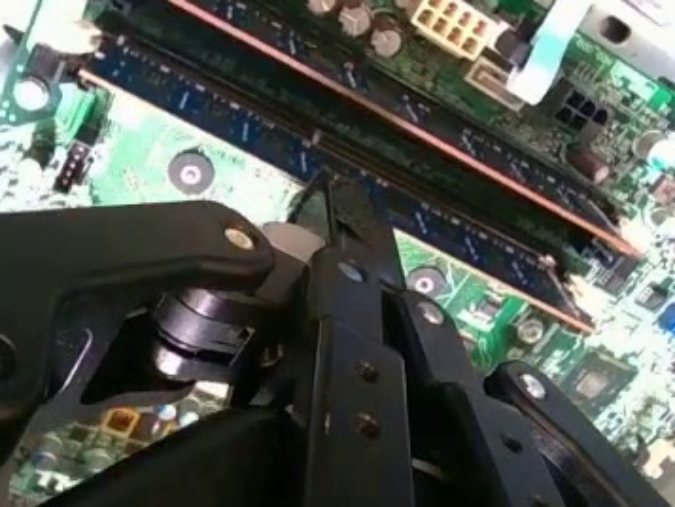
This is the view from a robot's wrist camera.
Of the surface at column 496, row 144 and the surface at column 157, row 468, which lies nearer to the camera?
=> surface at column 157, row 468
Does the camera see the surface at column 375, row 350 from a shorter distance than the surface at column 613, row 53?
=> Yes
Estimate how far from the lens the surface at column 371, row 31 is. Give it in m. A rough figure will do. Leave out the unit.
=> 0.18
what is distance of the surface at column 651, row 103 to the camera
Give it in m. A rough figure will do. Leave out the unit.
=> 0.20
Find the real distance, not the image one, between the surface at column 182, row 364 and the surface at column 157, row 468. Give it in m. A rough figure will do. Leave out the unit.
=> 0.03
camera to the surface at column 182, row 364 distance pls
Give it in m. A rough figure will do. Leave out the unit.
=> 0.11
